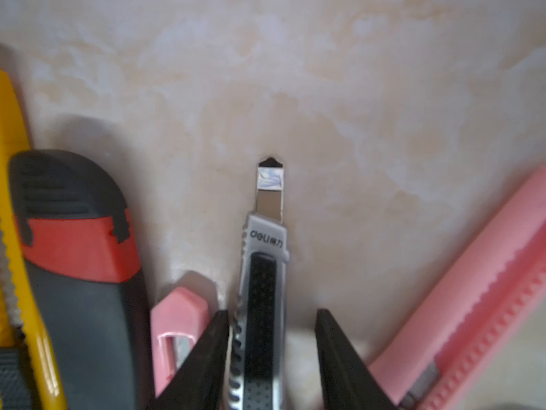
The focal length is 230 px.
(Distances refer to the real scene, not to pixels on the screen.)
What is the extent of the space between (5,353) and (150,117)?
0.102 m

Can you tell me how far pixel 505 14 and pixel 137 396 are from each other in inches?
7.35

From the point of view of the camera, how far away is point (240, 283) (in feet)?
0.279

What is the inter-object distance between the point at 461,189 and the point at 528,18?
0.055m

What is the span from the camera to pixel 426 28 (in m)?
0.076

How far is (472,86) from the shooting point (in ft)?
0.257

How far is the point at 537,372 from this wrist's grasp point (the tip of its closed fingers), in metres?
0.112

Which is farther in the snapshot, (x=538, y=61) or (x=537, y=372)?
(x=537, y=372)

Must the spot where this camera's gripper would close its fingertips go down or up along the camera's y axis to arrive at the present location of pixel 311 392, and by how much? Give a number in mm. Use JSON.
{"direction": "down", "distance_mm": 31}

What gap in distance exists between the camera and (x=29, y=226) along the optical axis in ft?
0.256

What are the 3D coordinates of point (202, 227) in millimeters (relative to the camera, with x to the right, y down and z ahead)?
(-28, 8, 92)

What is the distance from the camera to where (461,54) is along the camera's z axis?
7.7 cm

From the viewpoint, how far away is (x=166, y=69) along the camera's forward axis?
0.081 metres

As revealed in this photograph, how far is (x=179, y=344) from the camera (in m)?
0.099

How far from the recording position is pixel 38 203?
0.251ft

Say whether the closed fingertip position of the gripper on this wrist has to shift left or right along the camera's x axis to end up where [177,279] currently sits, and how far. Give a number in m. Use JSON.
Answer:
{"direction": "left", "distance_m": 0.041}

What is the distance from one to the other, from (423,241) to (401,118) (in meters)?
0.045

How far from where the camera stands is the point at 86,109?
8.5cm

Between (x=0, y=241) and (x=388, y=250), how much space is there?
0.153 m

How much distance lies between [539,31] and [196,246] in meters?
0.140

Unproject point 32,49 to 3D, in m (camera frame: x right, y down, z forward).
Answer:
(-0.089, -0.054, 0.082)

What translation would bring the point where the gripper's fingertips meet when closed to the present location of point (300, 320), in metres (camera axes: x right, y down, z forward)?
(0.011, -0.002, 0.002)

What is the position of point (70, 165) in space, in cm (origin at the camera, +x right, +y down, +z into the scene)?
(-6.8, -1.2, 7.6)
